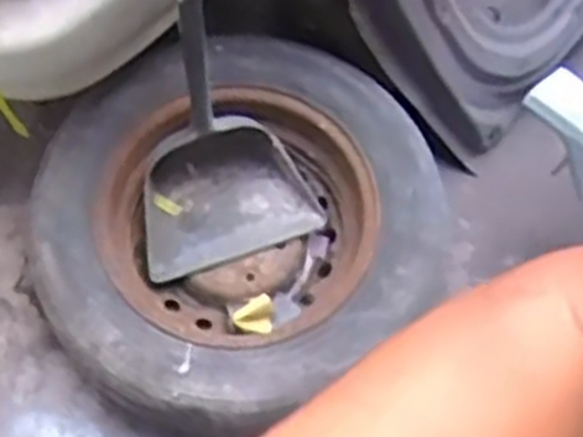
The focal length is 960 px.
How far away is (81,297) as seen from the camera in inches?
49.25

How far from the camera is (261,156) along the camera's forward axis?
4.761 ft

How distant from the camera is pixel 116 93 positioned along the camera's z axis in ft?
4.362

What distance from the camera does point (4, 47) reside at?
3.521 feet

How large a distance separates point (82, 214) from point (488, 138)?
0.623 m

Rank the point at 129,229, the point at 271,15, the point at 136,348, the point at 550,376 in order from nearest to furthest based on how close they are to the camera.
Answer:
the point at 550,376 < the point at 136,348 < the point at 129,229 < the point at 271,15

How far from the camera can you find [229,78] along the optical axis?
55.12 inches

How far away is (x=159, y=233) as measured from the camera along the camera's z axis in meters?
1.381

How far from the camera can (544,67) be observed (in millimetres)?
1471

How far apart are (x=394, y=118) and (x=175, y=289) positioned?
15.76 inches

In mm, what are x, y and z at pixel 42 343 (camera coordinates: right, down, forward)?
(-375, 189, 1422)

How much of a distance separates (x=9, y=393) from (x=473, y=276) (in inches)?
28.60

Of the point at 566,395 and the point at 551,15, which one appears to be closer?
the point at 566,395

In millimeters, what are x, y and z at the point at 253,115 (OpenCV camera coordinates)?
(-56, -149, 1380)

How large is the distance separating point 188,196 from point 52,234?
8.16 inches

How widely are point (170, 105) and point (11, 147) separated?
1.058 ft

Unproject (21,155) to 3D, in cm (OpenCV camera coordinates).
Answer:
(-42.6, -10.0, 148.8)

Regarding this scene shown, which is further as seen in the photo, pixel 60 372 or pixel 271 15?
pixel 271 15

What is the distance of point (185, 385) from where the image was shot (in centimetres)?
121.5

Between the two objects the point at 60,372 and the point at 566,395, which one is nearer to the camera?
the point at 566,395

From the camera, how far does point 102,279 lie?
135.5cm

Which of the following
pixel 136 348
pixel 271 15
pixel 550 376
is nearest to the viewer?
pixel 550 376

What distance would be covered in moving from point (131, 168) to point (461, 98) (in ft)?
1.628
